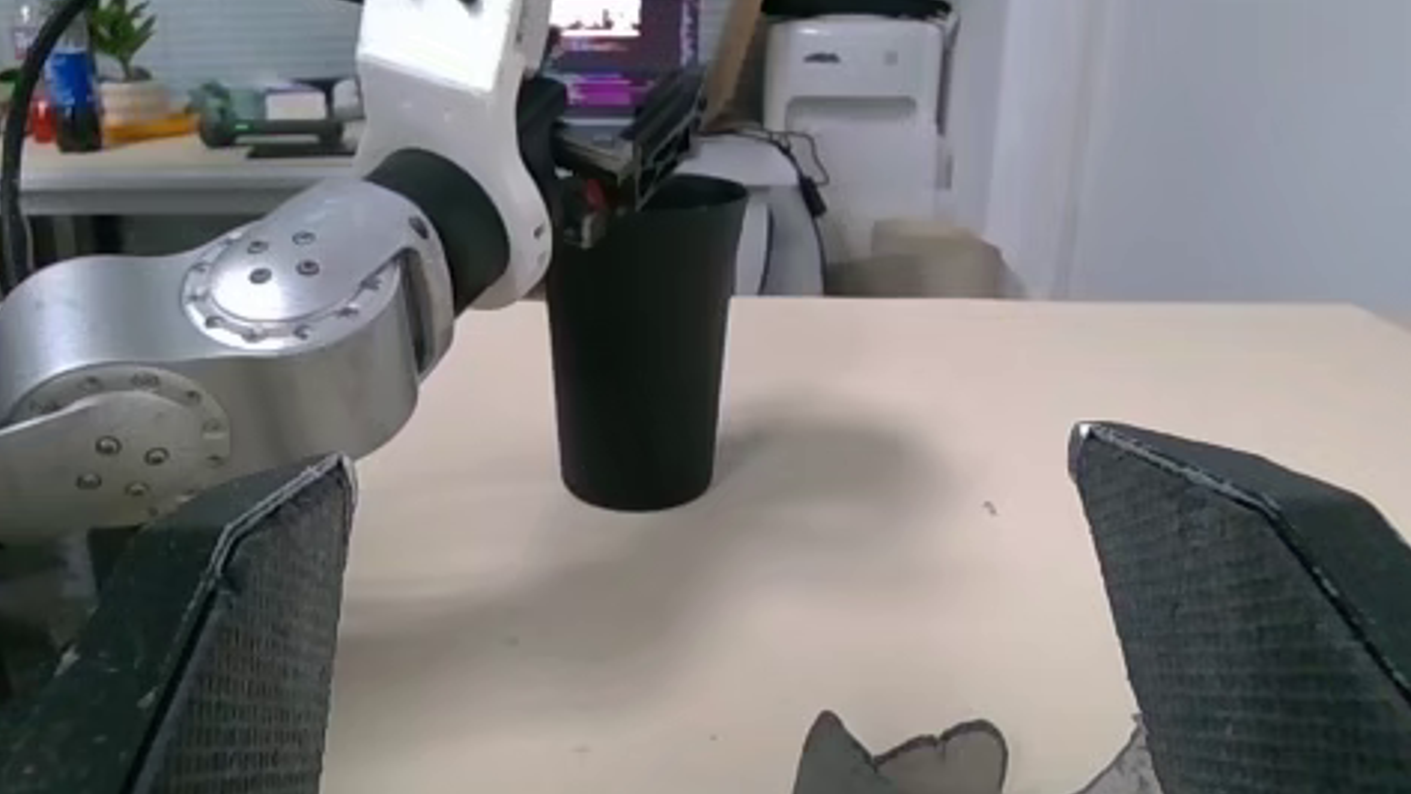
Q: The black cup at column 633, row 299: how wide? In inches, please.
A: About 2.5 inches, judging by the image.
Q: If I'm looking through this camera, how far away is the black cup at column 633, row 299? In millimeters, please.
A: Approximately 397 millimeters.
